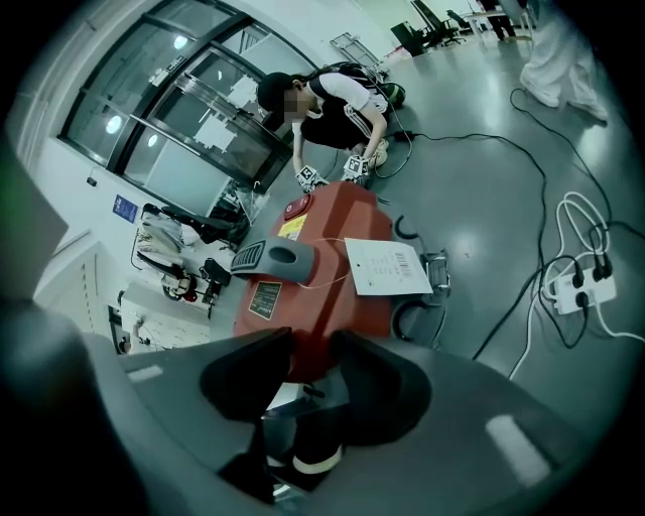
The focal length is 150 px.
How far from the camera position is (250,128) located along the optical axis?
1.869 m

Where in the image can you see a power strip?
(578, 293)

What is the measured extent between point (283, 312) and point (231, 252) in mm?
2306

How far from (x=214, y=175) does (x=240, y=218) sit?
829mm

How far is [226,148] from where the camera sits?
1.859 meters

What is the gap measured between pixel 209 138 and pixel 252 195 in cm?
115.9

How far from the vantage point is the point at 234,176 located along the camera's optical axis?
2.119 meters

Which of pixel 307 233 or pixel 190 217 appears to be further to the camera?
pixel 190 217

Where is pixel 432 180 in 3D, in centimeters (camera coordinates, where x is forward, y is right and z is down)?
(51.1, 46.4, -30.1)

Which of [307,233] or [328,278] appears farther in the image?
[307,233]

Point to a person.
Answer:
(338, 102)

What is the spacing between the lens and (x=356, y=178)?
61.1 centimetres

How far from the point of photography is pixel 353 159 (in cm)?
59.3

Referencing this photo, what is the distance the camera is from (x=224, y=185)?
7.015ft

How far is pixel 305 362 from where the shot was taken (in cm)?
11.7

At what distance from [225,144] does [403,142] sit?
8.107 ft

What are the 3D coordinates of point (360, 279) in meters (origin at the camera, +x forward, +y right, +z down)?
(0.114, 0.031, 0.020)

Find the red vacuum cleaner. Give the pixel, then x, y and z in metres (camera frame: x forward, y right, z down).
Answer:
(324, 293), at (0.117, 0.003, 0.031)

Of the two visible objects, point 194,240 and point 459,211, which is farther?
point 194,240

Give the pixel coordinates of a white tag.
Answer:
(388, 267)

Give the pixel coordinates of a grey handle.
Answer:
(274, 259)

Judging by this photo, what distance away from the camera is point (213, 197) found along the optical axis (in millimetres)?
2126
